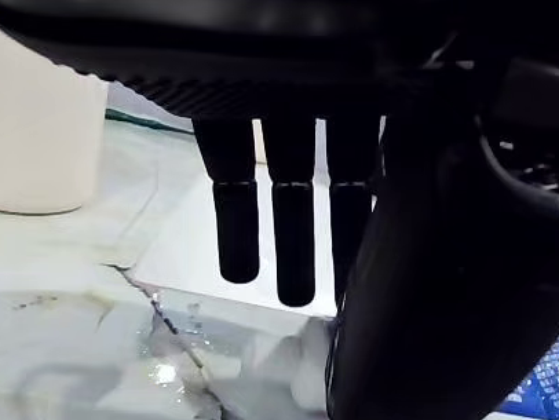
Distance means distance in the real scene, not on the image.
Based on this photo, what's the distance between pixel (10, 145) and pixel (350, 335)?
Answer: The distance is about 8 in.
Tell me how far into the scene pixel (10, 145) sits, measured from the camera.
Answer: Estimated at 9 in.
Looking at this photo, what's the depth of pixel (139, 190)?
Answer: 13 in, roughly.
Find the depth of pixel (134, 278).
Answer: About 8 in.
